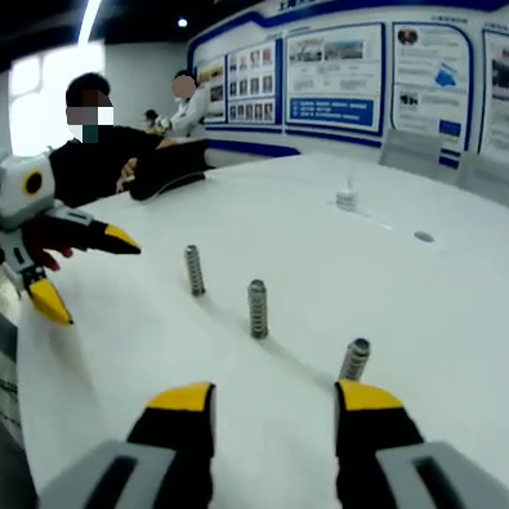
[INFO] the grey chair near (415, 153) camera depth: 167.3 cm
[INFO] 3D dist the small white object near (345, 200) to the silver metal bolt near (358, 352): 39.8 cm
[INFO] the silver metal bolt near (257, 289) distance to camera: 21.5 cm
